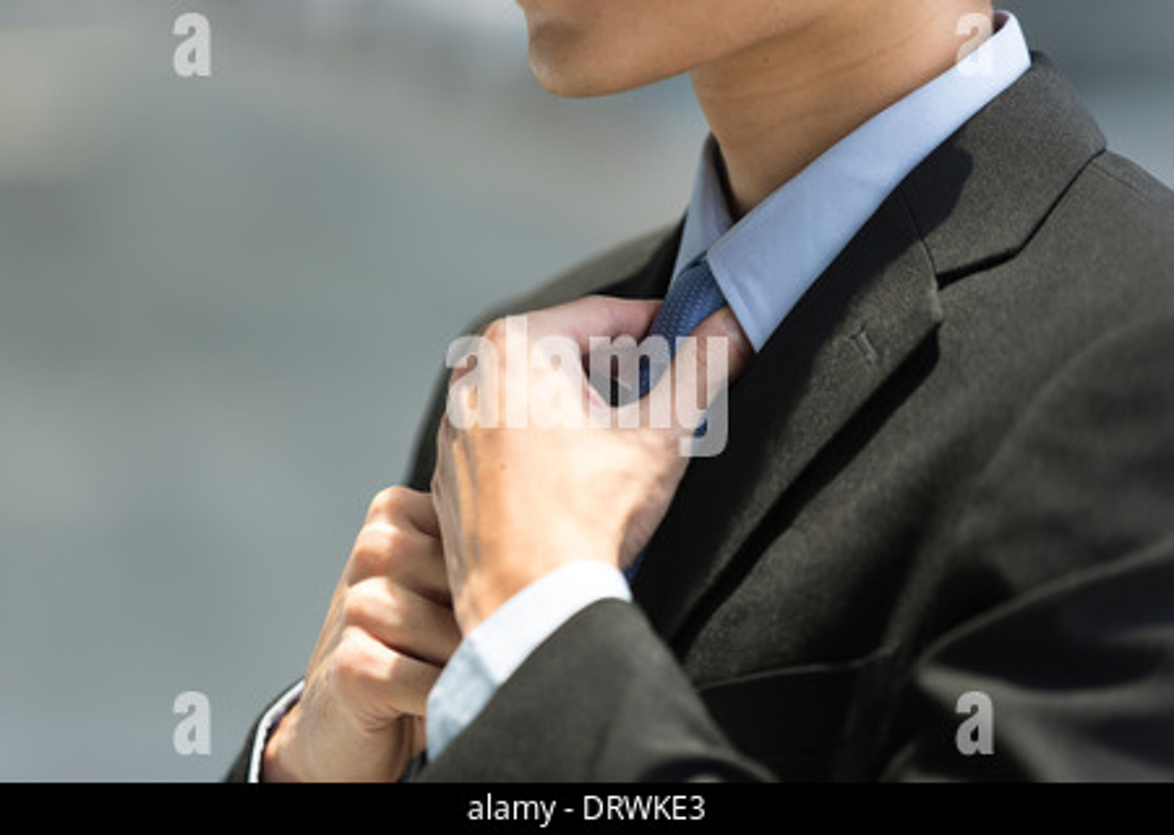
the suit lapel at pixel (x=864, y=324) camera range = 1068 millimeters.
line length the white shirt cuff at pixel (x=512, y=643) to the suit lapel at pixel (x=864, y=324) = 211 millimeters.
